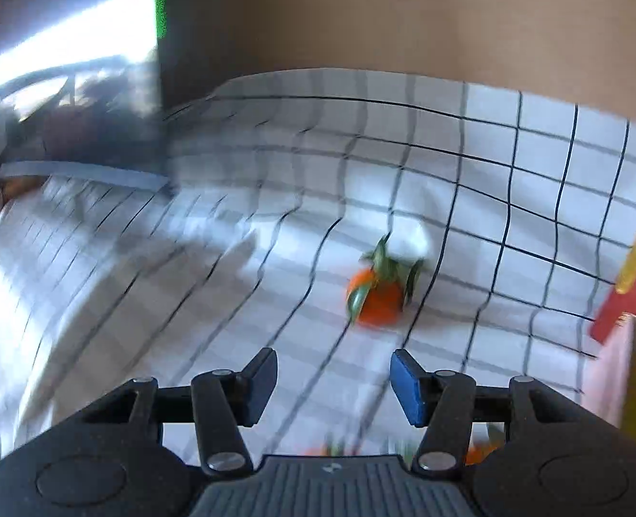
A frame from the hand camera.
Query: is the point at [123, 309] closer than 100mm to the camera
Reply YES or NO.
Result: NO
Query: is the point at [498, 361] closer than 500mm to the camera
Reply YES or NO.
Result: YES
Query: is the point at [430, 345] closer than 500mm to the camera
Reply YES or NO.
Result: YES
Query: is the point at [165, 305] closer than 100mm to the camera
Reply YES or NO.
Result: NO
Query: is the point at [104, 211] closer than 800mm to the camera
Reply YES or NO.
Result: YES
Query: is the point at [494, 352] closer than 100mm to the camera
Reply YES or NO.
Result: NO
